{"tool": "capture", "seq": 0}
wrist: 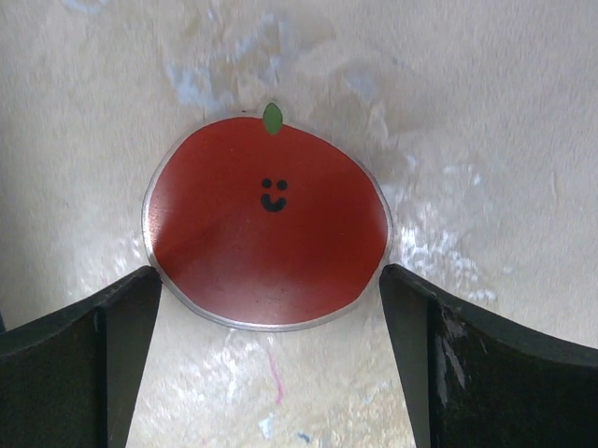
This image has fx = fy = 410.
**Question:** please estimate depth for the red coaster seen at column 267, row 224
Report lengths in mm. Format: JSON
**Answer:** {"result_mm": 136}

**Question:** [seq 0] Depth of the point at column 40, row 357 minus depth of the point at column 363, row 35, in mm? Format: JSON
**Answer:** {"result_mm": -59}

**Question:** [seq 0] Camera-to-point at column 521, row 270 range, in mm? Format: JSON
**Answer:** {"result_mm": 158}

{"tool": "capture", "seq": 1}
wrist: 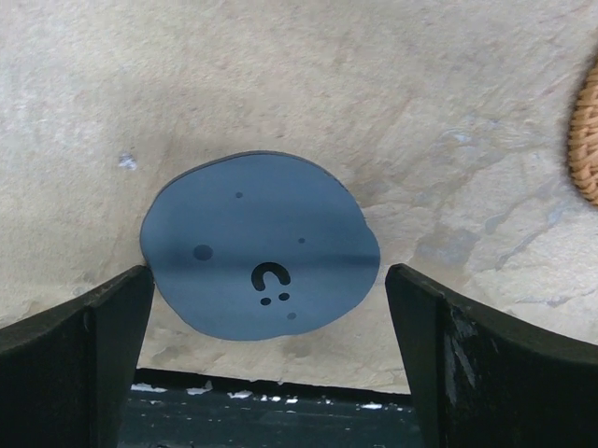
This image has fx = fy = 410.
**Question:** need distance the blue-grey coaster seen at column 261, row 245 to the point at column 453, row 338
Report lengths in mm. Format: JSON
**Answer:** {"result_mm": 69}

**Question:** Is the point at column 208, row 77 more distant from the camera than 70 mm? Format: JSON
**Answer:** {"result": true}

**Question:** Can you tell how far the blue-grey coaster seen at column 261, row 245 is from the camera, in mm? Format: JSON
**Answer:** {"result_mm": 142}

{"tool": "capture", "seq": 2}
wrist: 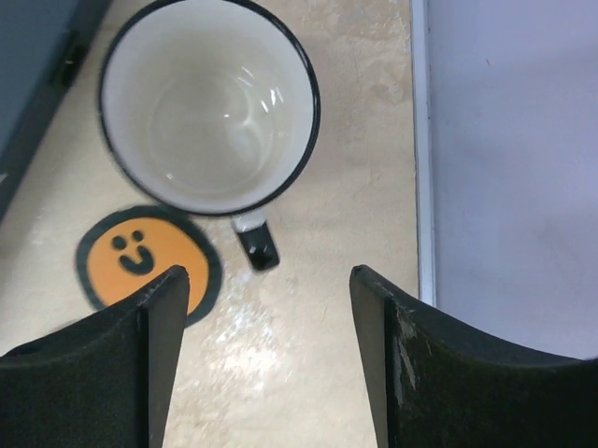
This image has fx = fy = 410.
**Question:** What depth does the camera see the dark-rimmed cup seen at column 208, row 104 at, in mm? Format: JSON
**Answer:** {"result_mm": 226}

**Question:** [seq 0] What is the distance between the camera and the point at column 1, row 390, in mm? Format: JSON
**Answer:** {"result_mm": 60}

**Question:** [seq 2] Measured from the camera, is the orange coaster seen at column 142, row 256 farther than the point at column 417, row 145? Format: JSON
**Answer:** {"result": false}

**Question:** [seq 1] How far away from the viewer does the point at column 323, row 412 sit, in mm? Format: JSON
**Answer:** {"result_mm": 204}

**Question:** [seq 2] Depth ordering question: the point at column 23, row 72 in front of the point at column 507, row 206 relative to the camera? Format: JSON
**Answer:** {"result": true}

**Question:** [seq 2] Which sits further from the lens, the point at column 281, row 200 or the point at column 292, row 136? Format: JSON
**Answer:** {"result": "point at column 281, row 200"}

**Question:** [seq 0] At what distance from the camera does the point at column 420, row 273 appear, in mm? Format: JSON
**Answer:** {"result_mm": 156}

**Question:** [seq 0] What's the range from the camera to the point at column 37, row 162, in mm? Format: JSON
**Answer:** {"result_mm": 134}

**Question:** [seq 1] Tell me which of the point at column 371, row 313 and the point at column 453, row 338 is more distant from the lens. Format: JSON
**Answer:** {"result": "point at column 371, row 313"}

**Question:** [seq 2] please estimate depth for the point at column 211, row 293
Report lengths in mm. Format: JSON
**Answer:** {"result_mm": 265}

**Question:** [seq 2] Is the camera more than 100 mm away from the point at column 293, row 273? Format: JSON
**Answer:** {"result": true}

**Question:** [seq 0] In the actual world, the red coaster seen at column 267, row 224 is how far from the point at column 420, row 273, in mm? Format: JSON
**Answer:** {"result_mm": 62}

